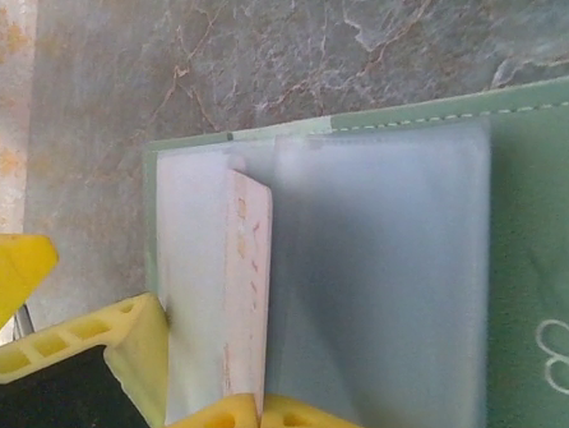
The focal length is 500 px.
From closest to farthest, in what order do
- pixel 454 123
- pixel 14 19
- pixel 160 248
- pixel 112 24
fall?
pixel 454 123
pixel 160 248
pixel 112 24
pixel 14 19

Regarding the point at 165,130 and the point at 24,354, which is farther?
the point at 165,130

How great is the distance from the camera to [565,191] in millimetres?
69

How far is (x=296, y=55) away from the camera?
0.403 feet

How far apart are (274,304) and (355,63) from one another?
0.06m

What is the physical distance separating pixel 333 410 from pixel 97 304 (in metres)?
0.21

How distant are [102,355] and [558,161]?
0.364ft

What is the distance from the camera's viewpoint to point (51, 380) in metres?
0.12

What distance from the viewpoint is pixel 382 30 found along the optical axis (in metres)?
0.10

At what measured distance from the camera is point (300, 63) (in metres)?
0.12

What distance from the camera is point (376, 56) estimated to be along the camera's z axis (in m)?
0.10

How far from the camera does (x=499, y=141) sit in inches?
3.04

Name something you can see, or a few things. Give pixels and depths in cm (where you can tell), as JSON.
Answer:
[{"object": "clear pocket", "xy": [382, 261]}, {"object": "card holder", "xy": [560, 248], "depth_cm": 6.9}]

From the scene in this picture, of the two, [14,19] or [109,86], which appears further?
[14,19]

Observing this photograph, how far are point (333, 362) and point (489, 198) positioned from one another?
0.04 meters

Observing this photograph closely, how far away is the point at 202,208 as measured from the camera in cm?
14.8

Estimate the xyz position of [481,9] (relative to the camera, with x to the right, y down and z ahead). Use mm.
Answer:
(31, -32, 81)

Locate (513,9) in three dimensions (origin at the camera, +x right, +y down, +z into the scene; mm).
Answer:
(34, -30, 77)
